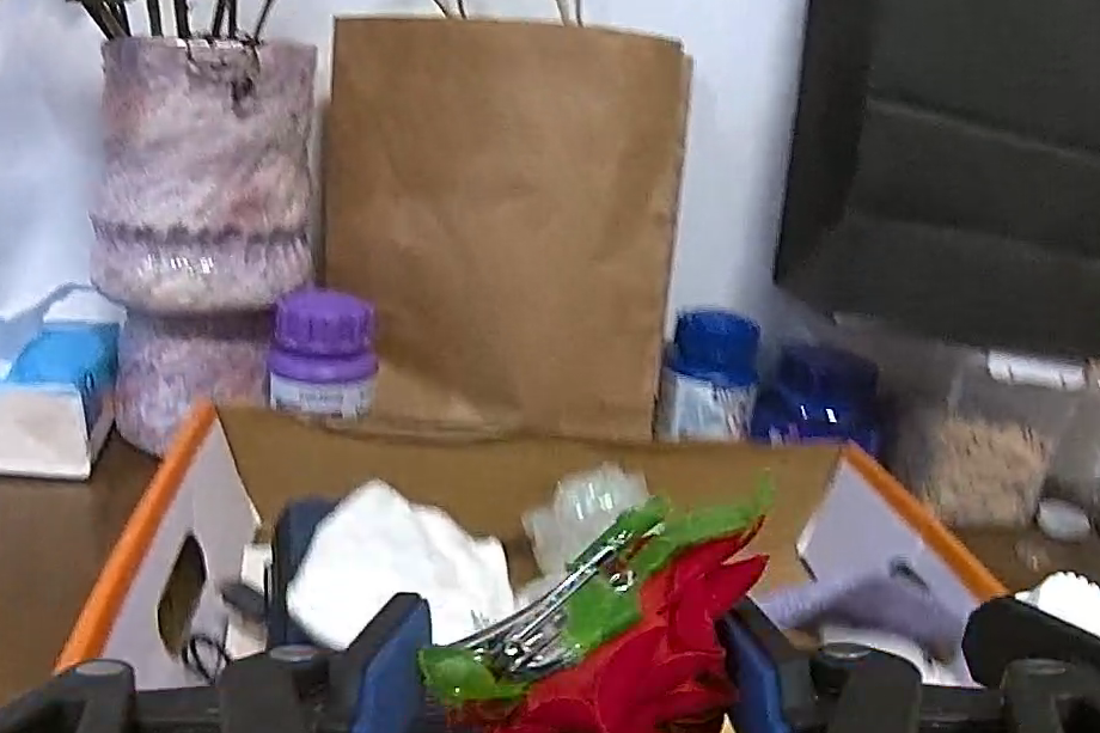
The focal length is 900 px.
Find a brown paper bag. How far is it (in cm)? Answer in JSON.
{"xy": [502, 165], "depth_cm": 48.0}
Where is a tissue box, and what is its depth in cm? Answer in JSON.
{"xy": [43, 419], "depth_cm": 42.6}
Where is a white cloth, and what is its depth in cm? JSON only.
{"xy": [376, 548], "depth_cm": 27.1}
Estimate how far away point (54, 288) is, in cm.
55.8
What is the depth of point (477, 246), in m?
0.492
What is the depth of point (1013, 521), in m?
0.544
